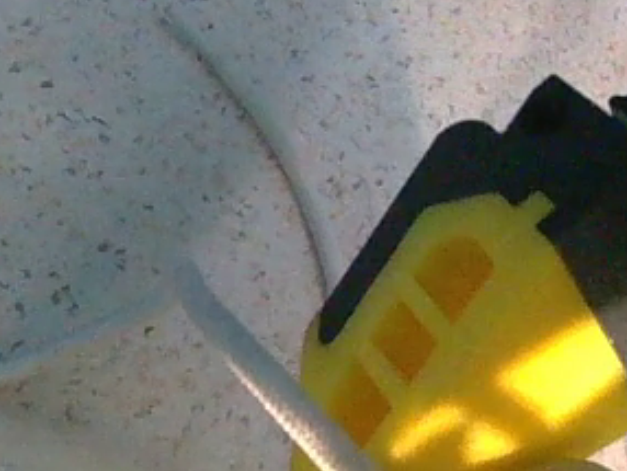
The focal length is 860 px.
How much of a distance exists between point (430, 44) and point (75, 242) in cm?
12.5

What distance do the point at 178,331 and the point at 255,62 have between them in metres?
0.072

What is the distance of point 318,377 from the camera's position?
12.6cm

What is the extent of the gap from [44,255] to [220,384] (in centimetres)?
4.9

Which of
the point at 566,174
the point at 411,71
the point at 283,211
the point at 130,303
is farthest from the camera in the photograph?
the point at 411,71

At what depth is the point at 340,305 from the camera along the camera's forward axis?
0.412 feet

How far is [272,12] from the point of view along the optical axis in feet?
0.731

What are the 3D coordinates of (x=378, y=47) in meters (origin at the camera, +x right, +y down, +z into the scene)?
(0.018, -0.053, 0.241)

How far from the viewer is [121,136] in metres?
0.192

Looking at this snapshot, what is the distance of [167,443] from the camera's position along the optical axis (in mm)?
185

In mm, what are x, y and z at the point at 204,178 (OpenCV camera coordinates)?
(-26, -13, 202)

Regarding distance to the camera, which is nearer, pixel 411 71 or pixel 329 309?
pixel 329 309

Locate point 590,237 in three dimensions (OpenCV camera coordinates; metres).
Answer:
(0.034, 0.000, 0.106)

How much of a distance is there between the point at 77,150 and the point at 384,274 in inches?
3.67

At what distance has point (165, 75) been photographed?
0.661 ft

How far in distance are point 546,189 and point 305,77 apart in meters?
0.125

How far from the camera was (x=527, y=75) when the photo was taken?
0.901 feet

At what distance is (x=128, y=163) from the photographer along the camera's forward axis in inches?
7.55

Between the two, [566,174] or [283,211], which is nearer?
[566,174]

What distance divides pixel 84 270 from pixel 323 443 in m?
0.090

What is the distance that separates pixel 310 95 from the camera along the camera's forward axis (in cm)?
22.5

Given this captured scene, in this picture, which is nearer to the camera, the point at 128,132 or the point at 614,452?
the point at 128,132

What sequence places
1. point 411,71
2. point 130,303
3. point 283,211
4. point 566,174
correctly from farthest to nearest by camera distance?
point 411,71, point 283,211, point 130,303, point 566,174
